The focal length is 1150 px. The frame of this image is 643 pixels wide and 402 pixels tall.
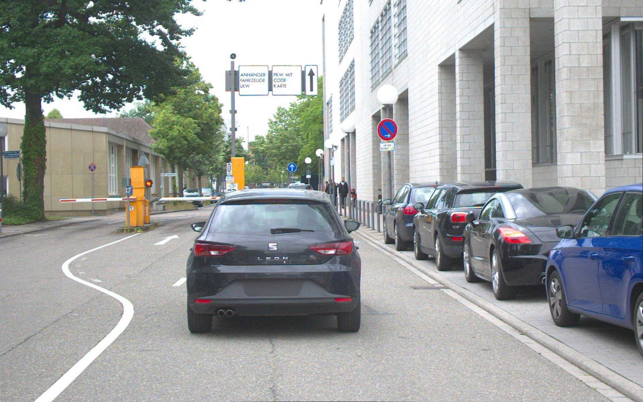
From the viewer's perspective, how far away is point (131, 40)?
50.9 m

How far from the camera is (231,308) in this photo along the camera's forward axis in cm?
1055

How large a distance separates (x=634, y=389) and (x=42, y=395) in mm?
4331

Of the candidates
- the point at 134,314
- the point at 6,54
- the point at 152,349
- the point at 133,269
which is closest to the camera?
the point at 152,349

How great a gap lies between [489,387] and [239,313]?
9.12 feet

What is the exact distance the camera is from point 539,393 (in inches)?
331

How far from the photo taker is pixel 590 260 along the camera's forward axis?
1072 cm

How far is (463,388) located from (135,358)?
119 inches

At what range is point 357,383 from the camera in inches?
344

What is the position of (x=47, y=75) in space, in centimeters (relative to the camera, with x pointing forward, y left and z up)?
(4894, 1158, 515)

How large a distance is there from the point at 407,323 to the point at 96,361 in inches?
158

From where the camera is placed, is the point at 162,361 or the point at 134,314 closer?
the point at 162,361

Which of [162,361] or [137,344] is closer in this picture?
[162,361]

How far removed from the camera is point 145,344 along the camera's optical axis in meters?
10.8

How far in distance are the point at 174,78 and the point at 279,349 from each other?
41.0m

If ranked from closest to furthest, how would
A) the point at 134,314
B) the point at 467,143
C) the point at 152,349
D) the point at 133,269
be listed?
the point at 152,349, the point at 134,314, the point at 133,269, the point at 467,143

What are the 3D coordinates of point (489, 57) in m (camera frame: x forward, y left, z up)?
(29.79, -4.41, 3.60)

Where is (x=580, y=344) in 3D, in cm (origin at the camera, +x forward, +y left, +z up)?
(1059, -241, -135)

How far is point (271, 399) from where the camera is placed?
814 centimetres

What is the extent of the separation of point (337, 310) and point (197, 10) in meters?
34.5

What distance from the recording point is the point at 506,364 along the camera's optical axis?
31.7 feet

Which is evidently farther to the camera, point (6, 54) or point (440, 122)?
point (6, 54)

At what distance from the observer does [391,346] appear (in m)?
10.8
